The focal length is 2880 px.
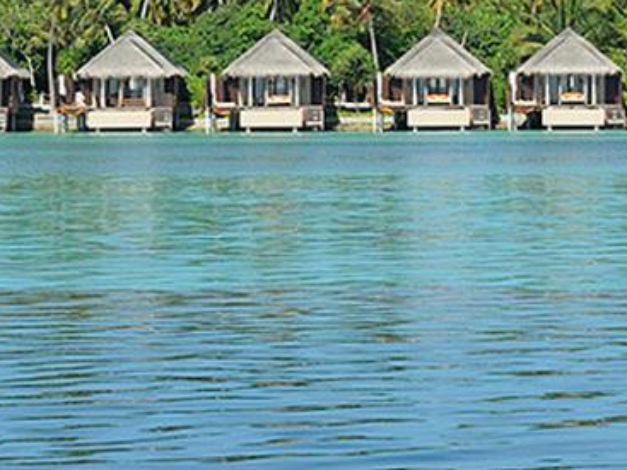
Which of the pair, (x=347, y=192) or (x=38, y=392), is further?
(x=347, y=192)

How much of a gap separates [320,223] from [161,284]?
14144 mm

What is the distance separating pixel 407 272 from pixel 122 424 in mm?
14953

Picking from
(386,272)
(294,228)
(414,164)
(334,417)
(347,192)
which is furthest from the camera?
(414,164)

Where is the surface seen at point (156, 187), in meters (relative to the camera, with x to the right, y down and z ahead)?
(-3.34, -1.02, 61.50)

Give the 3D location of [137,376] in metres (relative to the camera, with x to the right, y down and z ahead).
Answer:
(-1.19, 0.96, 19.53)

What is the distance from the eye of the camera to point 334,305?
26400mm

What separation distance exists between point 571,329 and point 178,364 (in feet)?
14.0

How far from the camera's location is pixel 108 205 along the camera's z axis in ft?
168

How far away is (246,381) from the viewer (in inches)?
749

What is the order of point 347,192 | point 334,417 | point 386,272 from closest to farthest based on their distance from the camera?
point 334,417 < point 386,272 < point 347,192

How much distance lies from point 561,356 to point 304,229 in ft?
68.4

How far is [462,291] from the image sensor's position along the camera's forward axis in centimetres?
2819

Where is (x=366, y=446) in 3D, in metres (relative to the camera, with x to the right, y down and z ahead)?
(0.28, 1.13, 15.30)

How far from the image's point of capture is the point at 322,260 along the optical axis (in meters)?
33.8

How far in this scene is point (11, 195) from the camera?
57.5 metres

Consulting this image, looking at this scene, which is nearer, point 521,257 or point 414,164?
point 521,257

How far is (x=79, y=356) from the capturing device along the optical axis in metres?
21.1

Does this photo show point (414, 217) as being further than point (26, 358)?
Yes

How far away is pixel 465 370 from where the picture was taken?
1979 cm

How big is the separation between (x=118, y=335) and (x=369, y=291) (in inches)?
219

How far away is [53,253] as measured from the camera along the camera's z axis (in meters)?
35.9

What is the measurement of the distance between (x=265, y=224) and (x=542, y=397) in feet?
84.0
